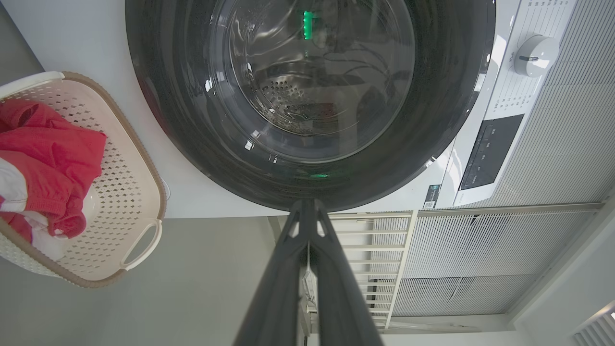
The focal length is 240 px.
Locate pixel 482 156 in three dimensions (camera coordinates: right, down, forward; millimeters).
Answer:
(335, -21, 437)

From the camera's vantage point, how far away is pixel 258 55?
0.37 m

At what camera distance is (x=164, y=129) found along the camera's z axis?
0.38 meters

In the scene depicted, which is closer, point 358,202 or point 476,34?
point 476,34

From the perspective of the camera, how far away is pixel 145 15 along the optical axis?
289 millimetres

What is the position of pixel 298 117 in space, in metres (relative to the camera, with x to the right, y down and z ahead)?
(-0.012, -0.090, 0.421)

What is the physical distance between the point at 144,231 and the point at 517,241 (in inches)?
84.96

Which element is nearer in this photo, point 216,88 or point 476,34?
point 476,34

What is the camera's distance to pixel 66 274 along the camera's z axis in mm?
283

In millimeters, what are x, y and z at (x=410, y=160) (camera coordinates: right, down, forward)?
(170, -12, 380)

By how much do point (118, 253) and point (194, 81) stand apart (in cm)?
30.8

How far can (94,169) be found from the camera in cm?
36.1

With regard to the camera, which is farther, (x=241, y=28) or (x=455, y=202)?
(x=455, y=202)

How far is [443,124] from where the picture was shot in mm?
337

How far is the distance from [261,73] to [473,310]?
2805 mm

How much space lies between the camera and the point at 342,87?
0.38 metres

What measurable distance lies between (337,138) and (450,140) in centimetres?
17.8

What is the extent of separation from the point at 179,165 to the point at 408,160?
1.373 feet

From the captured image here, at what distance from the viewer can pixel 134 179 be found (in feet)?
1.47

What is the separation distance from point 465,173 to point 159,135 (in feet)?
1.92

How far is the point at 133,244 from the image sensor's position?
0.40 meters
